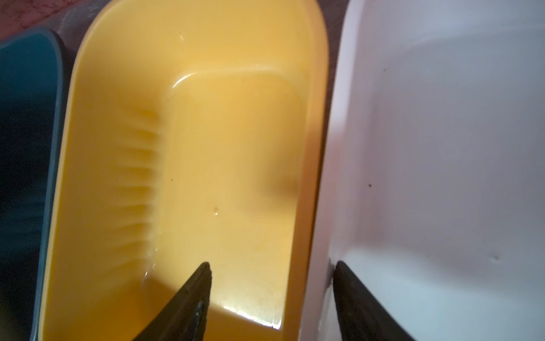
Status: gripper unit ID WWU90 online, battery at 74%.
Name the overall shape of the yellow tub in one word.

Rectangular

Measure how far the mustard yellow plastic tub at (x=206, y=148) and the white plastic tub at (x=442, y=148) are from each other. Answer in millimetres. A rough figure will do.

155 mm

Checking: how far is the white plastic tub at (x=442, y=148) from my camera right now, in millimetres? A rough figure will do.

107 mm

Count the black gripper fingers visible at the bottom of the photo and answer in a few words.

Two gripper fingers

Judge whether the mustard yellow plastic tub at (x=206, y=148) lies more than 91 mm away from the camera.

Yep

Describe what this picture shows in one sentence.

A yellow plastic tub sits between a dark tub on the left and a white tub on the right, with two black gripper fingers at the bottom of the view.

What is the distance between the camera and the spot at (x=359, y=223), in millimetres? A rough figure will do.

119 mm

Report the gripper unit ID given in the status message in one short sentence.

The gripper unit ID is WWU90.

